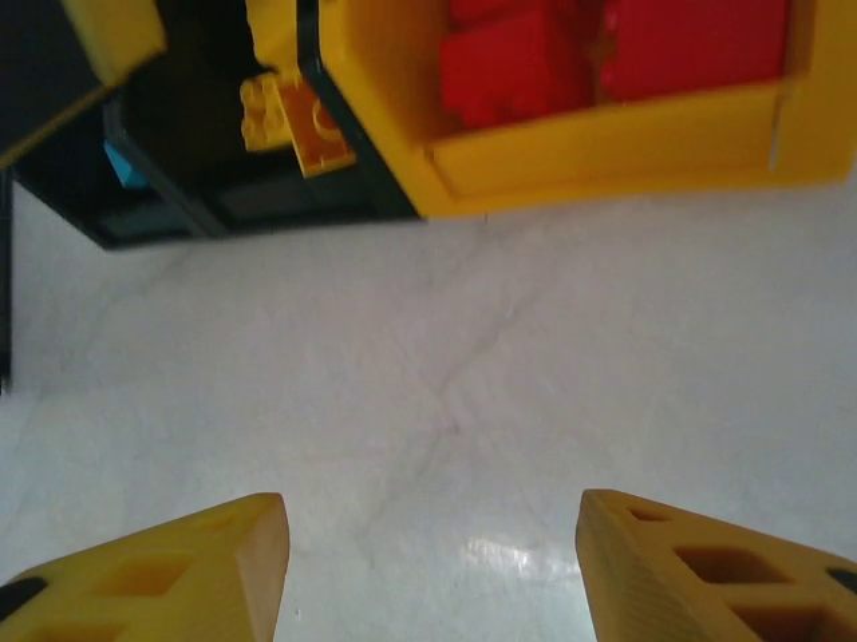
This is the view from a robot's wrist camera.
the yellow-orange bin at pixel column 784, row 133 horizontal offset from tool tip	8.0 centimetres right
Fingers up or down in cam image for the yellow-orange bin at pixel column 784, row 133	up
approach-axis distance from the jaw tips to the yellow-orange bin at pixel column 784, row 133	5.7 centimetres
